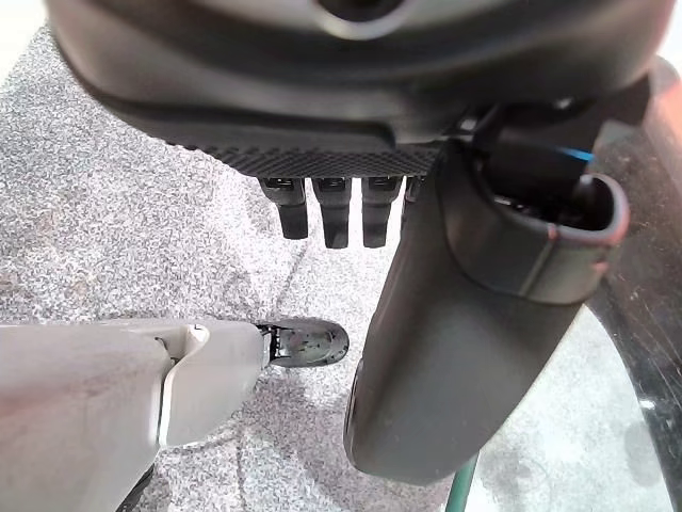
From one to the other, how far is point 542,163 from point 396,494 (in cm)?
52.2

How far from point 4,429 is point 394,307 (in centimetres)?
9.4

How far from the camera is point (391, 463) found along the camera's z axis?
0.087 m

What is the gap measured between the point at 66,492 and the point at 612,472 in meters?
0.707

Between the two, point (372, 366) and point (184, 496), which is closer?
point (372, 366)

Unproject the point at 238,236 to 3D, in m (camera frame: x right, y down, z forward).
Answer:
(-0.177, -0.051, 0.488)

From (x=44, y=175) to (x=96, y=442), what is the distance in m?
0.530

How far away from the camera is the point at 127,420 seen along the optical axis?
0.116 m

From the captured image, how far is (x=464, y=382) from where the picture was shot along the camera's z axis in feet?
0.210

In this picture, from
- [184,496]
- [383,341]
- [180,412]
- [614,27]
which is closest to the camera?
[614,27]

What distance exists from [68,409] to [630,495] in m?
0.749

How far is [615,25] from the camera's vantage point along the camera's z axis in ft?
0.138

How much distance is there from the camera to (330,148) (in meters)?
0.066

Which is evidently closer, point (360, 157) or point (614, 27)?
point (614, 27)

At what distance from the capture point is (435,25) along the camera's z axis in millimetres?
42

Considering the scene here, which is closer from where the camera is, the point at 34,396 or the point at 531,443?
the point at 34,396

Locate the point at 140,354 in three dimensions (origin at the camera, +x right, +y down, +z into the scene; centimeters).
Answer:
(-9.3, 3.7, 14.0)

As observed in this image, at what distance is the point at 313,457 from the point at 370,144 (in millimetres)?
481

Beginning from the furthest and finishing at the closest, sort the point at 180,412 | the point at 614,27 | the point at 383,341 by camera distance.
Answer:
the point at 180,412
the point at 383,341
the point at 614,27

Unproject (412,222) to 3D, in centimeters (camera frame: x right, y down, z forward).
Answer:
(1.1, -0.9, 6.1)

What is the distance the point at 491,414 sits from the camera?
0.228 feet

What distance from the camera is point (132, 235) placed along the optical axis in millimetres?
458

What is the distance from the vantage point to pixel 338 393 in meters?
0.471
